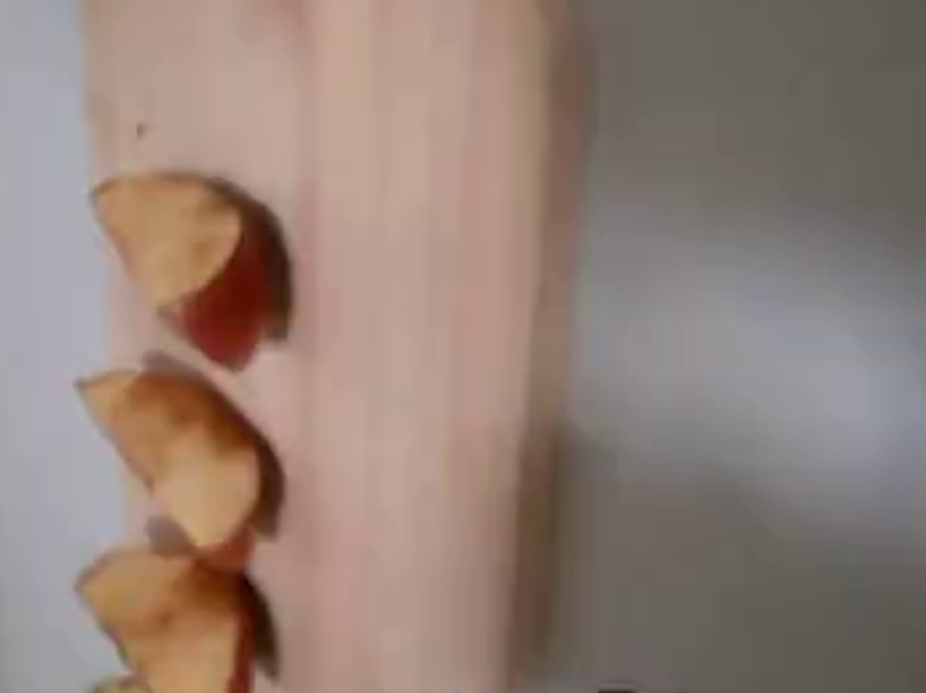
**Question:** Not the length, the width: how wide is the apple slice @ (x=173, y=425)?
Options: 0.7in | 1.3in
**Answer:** 0.7in

